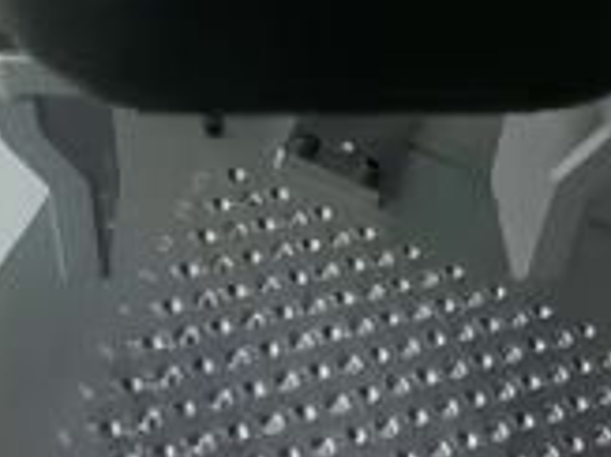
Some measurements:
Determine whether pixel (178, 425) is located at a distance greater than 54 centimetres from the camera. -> No
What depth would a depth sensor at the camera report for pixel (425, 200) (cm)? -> 51 centimetres
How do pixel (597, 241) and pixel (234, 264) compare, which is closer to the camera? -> Pixel (234, 264)
